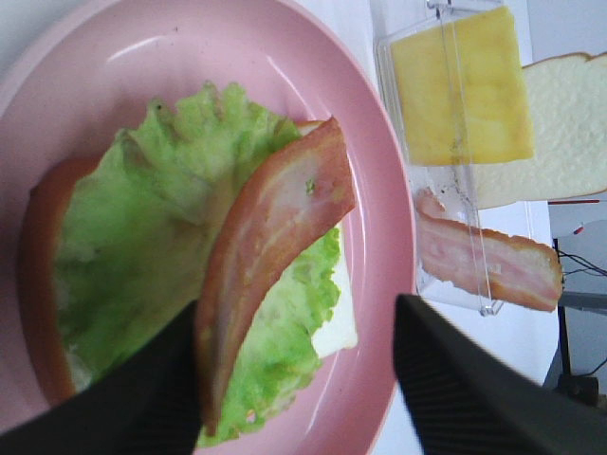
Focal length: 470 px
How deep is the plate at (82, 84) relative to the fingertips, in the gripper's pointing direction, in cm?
4 cm
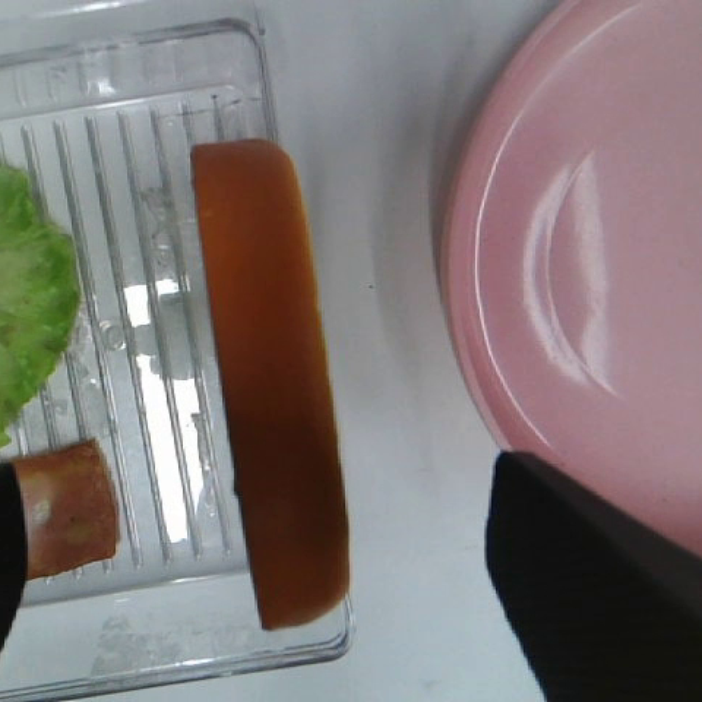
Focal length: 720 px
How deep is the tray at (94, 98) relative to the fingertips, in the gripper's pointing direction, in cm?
16 cm
